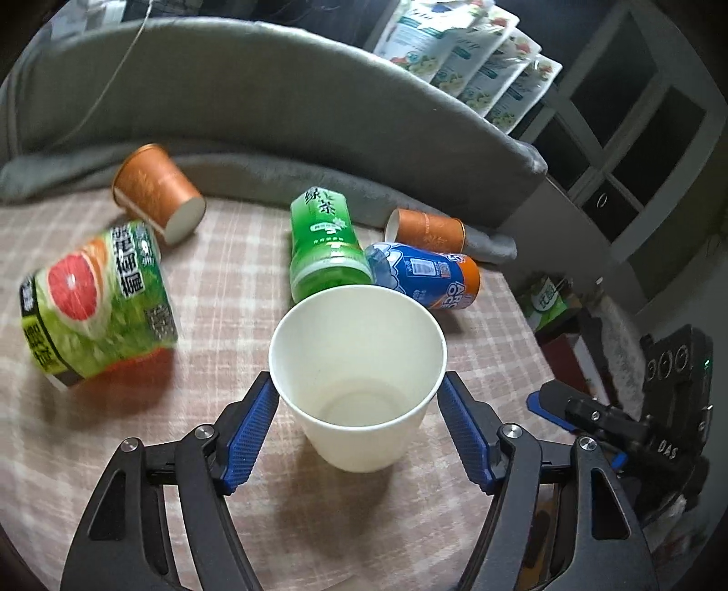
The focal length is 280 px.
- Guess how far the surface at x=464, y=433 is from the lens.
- 8.2 cm
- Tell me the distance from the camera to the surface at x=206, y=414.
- 15.1 cm
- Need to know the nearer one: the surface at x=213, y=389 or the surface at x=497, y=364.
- The surface at x=213, y=389
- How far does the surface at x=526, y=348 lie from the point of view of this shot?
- 35.0 cm
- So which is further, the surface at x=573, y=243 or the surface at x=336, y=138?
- The surface at x=573, y=243
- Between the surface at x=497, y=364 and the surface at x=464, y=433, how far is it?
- 25.8 cm
